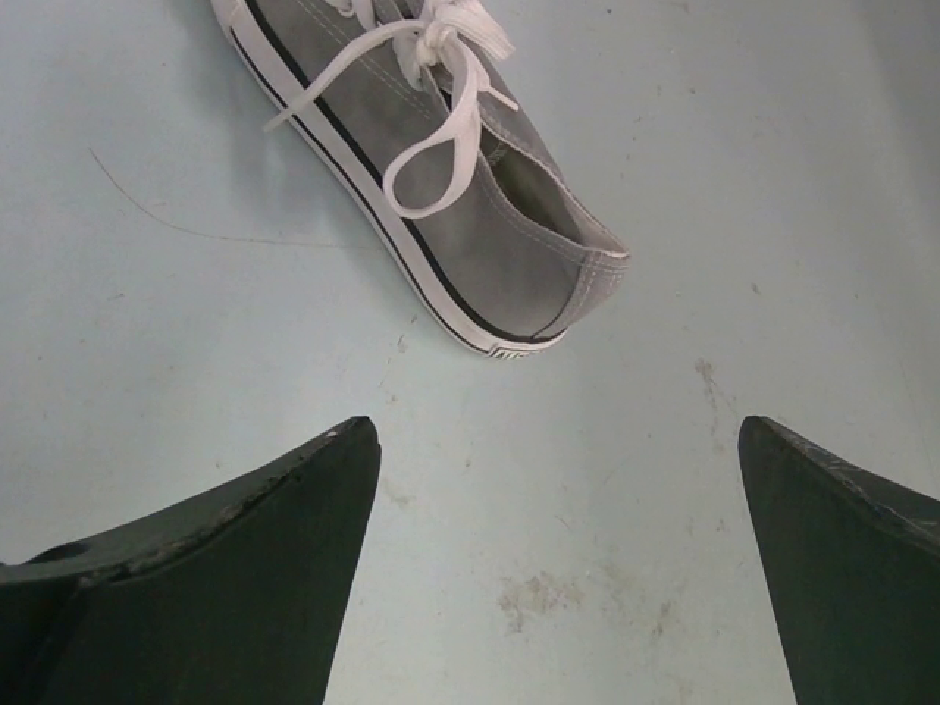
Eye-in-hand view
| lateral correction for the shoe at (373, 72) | Left. |
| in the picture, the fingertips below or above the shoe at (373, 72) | Below. |
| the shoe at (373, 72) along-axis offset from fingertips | 0.149 m. |
